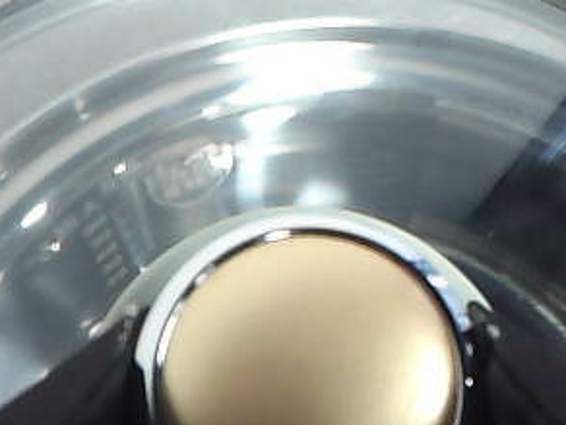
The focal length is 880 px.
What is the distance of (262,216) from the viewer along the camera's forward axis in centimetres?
12.3

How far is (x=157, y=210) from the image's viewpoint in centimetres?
18.8

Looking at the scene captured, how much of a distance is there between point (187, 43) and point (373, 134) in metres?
0.04

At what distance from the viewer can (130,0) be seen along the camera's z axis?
0.19 meters

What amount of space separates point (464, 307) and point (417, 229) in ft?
0.24

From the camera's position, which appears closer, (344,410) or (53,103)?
(344,410)

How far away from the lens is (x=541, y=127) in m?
0.19

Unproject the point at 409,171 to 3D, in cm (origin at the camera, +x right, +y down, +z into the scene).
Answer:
(2.8, -0.9, 19.0)

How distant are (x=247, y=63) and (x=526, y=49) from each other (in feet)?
0.20

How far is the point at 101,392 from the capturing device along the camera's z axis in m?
0.10

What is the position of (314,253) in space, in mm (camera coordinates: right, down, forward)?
(4, 5, 117)

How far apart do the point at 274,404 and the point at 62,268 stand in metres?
0.09

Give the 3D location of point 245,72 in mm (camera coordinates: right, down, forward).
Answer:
(-8, -30, 189)

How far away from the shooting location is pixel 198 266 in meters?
0.12

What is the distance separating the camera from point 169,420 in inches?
4.35

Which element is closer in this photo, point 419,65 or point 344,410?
point 344,410

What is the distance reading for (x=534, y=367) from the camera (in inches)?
4.23

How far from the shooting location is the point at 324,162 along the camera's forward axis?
190 mm

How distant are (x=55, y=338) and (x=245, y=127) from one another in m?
0.06

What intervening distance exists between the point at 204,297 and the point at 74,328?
7.7 centimetres
